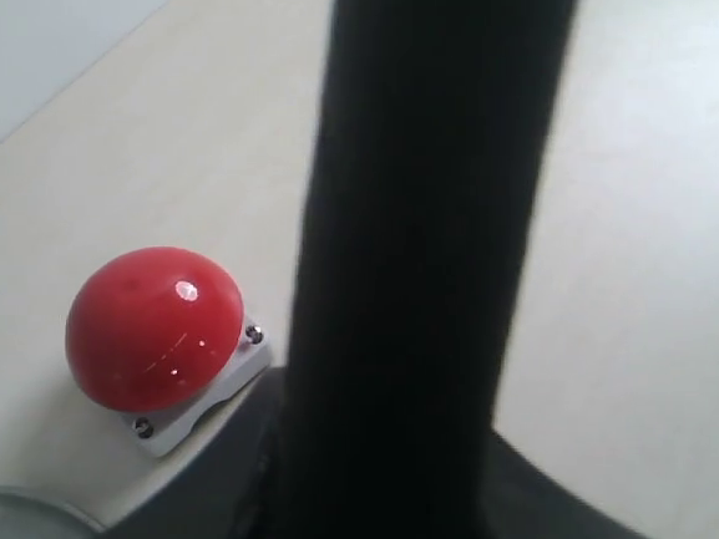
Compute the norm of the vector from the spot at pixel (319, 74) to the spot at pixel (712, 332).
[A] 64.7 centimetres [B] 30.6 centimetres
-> B
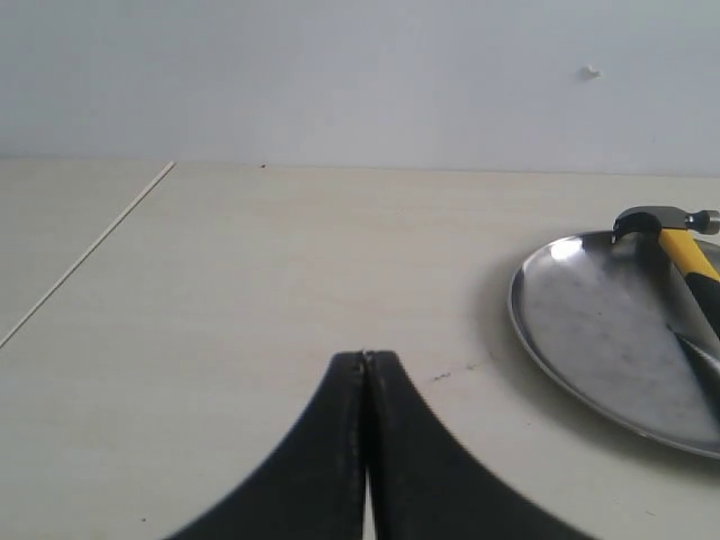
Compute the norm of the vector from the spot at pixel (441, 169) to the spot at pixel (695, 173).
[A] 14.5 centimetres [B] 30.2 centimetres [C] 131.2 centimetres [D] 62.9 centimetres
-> B
